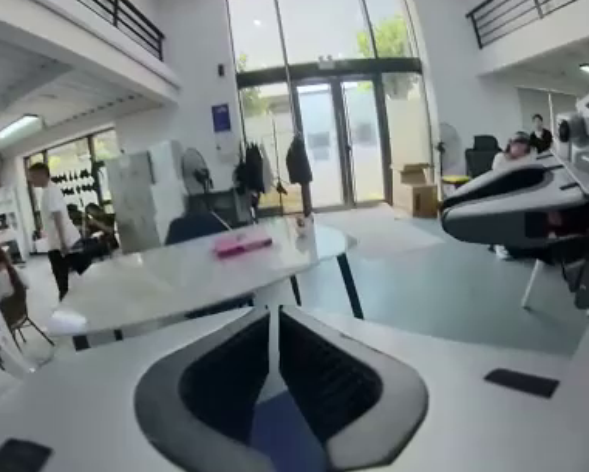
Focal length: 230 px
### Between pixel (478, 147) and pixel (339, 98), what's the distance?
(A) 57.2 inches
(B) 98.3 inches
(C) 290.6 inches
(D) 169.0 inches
B

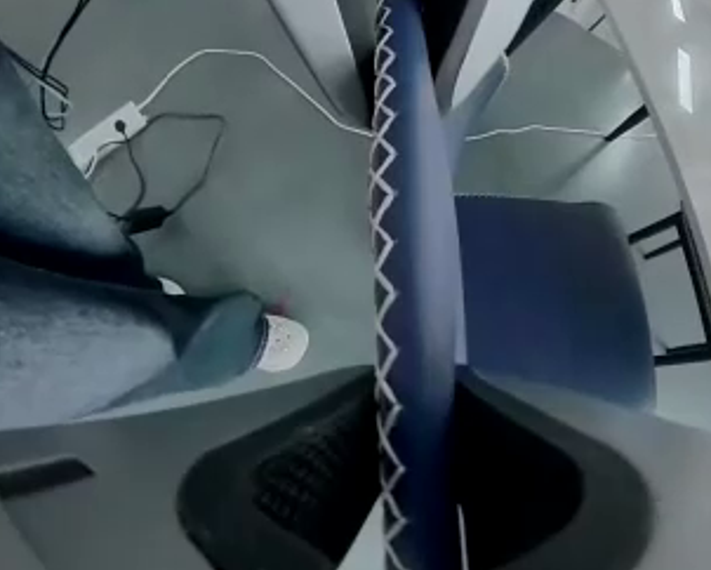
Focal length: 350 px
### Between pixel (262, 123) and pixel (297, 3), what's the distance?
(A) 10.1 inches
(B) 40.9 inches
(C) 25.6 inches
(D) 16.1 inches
B

